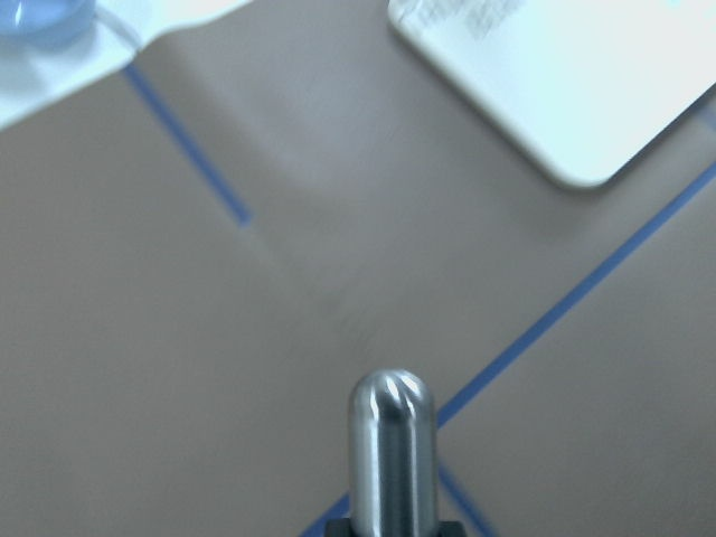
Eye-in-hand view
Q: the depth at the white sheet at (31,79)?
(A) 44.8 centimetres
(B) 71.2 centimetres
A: A
